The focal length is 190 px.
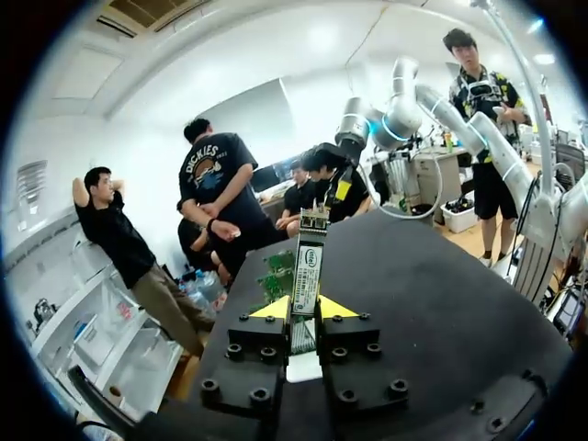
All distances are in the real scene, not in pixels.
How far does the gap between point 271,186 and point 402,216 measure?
2.701 m

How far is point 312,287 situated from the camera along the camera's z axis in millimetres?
107

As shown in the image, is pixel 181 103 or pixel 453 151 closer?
pixel 453 151

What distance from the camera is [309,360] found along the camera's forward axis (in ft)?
0.906

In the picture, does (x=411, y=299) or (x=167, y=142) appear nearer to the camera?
(x=411, y=299)

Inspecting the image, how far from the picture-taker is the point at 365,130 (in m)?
0.491

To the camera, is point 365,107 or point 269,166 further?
point 269,166

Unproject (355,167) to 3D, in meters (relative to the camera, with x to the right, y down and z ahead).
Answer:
(0.124, -0.137, 0.439)

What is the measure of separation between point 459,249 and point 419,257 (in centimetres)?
11.7

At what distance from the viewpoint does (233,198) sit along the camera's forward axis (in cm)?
96.6

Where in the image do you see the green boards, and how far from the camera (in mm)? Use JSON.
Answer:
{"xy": [274, 284], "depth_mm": 310}

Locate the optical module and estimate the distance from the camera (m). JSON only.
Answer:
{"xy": [308, 266], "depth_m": 0.110}

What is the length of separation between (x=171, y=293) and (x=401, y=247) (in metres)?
1.297

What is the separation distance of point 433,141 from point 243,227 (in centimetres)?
303.9

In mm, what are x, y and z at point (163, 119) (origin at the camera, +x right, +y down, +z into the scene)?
(-2405, -1799, 2297)

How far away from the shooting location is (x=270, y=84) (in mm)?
2574

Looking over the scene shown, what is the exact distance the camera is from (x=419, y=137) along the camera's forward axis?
1.809 m

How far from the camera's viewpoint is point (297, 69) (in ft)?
7.966

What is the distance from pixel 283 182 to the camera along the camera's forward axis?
10.096 ft
